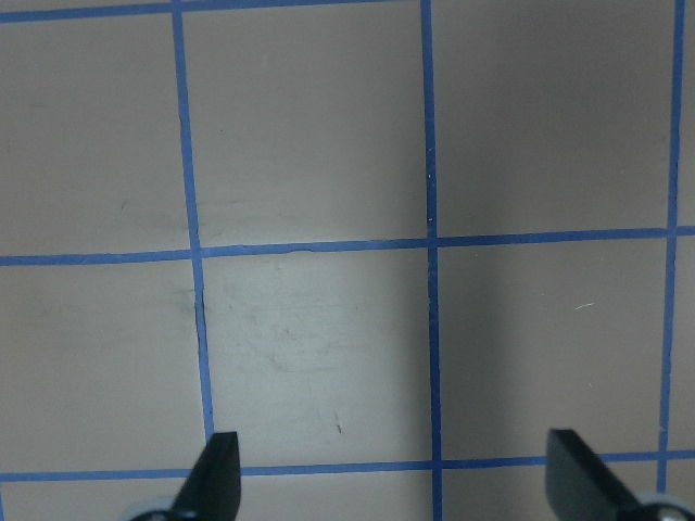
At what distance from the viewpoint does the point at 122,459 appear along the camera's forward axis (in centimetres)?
54.2

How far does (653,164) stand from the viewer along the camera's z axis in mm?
498

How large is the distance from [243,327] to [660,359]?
0.435 m

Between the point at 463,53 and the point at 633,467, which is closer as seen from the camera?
the point at 463,53

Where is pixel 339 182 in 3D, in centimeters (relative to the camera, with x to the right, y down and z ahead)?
(-1.3, -7.7, 50.4)

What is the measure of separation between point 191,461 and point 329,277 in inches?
9.90

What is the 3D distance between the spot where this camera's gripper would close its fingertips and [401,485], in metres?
0.426

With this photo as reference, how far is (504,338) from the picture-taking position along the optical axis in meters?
0.521

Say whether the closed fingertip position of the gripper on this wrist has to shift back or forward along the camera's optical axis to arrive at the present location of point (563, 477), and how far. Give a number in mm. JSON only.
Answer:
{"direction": "back", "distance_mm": 27}

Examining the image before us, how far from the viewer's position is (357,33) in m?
0.486

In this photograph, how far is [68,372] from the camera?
1.742ft

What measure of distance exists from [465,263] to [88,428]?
437 millimetres

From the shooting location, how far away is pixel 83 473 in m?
0.545

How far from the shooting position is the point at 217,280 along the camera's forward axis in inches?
20.36

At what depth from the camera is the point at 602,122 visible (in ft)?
1.619

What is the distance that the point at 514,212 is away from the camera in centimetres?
50.5

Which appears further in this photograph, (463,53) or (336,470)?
(336,470)

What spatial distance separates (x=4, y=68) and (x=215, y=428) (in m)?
0.421

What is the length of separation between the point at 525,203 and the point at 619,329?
16.5 centimetres

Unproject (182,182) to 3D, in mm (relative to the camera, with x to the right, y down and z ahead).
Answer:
(-170, -77, 505)

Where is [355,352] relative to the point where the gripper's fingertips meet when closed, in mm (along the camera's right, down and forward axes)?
(-8, 38, 364)

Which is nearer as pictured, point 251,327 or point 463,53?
point 463,53

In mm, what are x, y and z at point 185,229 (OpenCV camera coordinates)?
(-170, -31, 511)

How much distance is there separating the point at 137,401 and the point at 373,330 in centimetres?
26.2

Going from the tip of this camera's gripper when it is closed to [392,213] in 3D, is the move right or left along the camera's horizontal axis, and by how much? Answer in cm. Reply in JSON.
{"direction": "right", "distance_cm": 2.9}
